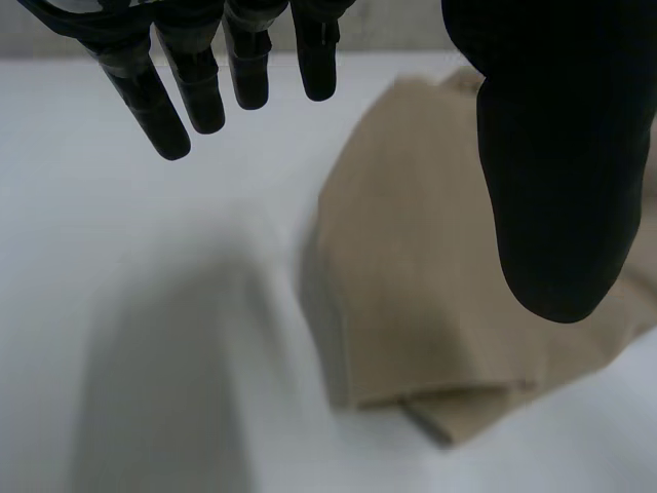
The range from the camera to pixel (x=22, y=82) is 493 mm.
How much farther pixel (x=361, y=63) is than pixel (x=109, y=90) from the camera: 199 mm.
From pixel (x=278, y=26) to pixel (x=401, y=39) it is 242 mm.
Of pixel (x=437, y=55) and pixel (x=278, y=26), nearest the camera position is pixel (x=278, y=26).
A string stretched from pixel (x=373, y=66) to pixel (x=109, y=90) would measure 406 mm.
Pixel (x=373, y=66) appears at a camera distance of 673 mm.
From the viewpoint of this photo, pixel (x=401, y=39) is 760 mm away.
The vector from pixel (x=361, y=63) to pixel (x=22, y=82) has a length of 489 mm.
